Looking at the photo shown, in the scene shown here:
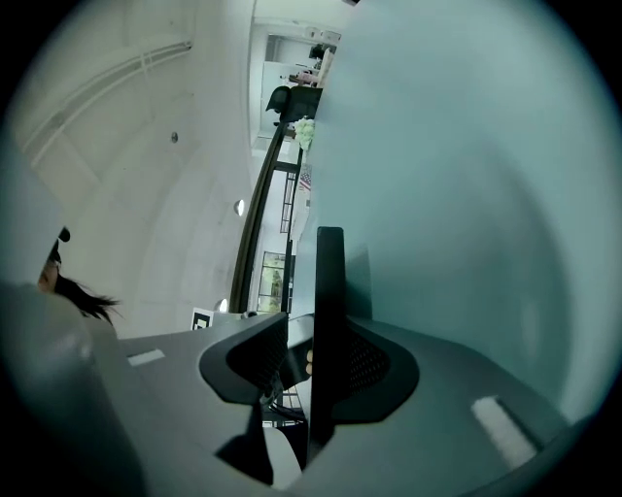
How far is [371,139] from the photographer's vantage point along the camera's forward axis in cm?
12.0

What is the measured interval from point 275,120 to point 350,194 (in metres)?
5.999

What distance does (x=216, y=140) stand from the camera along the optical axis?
10.154 feet

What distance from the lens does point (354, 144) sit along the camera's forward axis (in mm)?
161

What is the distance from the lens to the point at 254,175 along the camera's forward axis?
4535mm

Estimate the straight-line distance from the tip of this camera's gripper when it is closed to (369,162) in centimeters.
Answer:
14.5

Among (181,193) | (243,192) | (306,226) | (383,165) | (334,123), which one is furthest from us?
(243,192)

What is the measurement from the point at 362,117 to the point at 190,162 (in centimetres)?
462.7

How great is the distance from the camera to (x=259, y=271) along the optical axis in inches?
263.08

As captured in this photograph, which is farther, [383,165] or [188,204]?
[188,204]

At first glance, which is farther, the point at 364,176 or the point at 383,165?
the point at 364,176

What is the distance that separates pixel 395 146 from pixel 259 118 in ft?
20.037

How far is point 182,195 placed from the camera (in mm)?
2866

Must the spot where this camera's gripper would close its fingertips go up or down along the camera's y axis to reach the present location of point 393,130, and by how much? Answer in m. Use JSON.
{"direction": "up", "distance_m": 0.141}

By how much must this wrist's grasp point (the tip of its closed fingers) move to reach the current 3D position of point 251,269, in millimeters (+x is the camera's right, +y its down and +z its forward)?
(-261, 68, 515)

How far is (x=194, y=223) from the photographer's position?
3565 millimetres

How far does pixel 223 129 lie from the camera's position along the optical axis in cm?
285.6

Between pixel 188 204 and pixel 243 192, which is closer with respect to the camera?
pixel 188 204

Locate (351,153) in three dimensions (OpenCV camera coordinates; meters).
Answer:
(0.052, -0.115, 0.169)

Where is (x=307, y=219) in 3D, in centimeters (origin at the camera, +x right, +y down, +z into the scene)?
(-1.0, -6.4, 40.6)

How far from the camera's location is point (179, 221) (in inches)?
115.24

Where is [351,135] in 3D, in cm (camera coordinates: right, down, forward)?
(5.6, -14.9, 17.3)

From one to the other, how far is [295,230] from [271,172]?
0.593 m

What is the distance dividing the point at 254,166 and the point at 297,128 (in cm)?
450.7

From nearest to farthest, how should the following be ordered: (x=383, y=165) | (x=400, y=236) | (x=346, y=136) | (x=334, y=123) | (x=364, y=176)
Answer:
(x=400, y=236), (x=383, y=165), (x=364, y=176), (x=346, y=136), (x=334, y=123)

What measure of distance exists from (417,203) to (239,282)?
0.657 meters

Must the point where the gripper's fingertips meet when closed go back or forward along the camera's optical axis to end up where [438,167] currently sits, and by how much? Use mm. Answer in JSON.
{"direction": "back", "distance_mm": 54}
